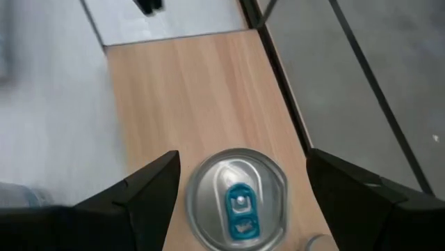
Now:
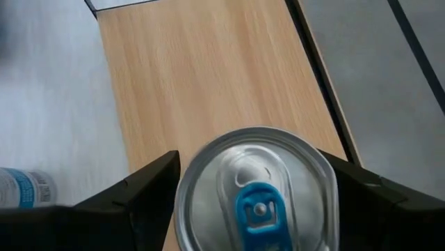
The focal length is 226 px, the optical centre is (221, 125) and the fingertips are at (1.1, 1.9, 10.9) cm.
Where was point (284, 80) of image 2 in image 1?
[262, 110]
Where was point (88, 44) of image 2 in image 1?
[91, 74]
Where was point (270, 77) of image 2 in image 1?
[251, 107]
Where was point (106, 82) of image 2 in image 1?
[106, 109]
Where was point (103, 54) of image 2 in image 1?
[109, 85]
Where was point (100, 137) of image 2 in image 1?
[98, 158]
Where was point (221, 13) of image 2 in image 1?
[212, 54]
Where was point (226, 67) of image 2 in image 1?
[215, 99]
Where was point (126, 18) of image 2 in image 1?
[133, 54]
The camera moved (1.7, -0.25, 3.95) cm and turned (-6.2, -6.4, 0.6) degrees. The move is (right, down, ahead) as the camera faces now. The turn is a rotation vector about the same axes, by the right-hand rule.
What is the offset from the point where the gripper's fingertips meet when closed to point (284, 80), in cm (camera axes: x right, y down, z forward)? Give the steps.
In image 1: (262, 110)
Lens distortion: small
Corrected for the turn = (262, 110) rotated by (6.2, 6.4, -0.6) degrees = (289, 84)
Disparity in x = 289 - 284 = 5 px, too small to triangulate
Depth ≈ 22.5 cm
Right of the camera ≈ 6.4 cm
Down from the camera ≈ -4.4 cm
From the fingertips = (right, down, depth) - fingertips = (6.4, -4.4, 22.5) - (1.1, 1.9, 10.9) = (5.3, -6.3, 11.6) cm
Between the fingers? no
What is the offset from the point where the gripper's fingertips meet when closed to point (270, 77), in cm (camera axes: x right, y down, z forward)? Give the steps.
In image 1: (251, 107)
Lens distortion: small
Corrected for the turn = (251, 107) rotated by (6.2, 6.4, -0.6) degrees = (278, 81)
Disparity in x = 278 - 270 = 8 px, too small to triangulate
Depth ≈ 22.4 cm
Right of the camera = (x - centre x) · depth / focal length = (270 - 221) · 22.4 / 226 = 4.9 cm
Down from the camera = (y - centre y) · depth / focal length = (77 - 125) · 22.4 / 226 = -4.8 cm
From the fingertips = (right, down, depth) - fingertips = (4.9, -4.8, 22.4) - (1.1, 1.9, 10.9) = (3.8, -6.7, 11.5) cm
Between the fingers? no
